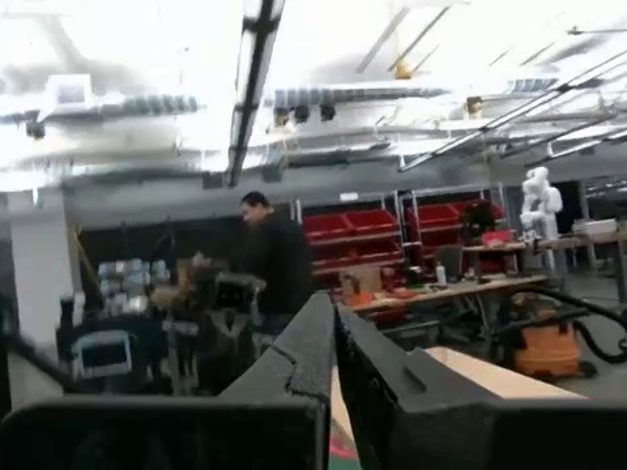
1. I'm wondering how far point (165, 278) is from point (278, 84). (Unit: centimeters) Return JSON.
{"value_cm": 214.8}
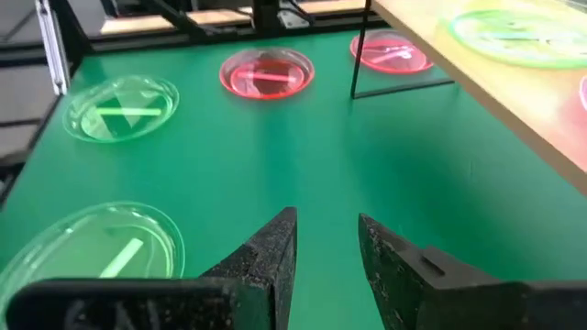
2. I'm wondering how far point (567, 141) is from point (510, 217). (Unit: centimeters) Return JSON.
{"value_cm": 16.5}
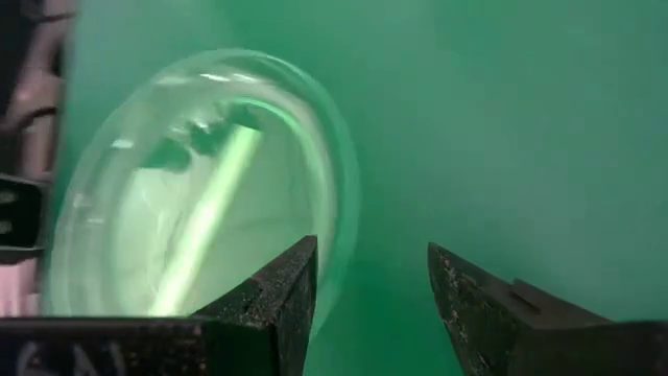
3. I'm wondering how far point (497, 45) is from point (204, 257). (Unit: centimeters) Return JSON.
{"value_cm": 14.8}
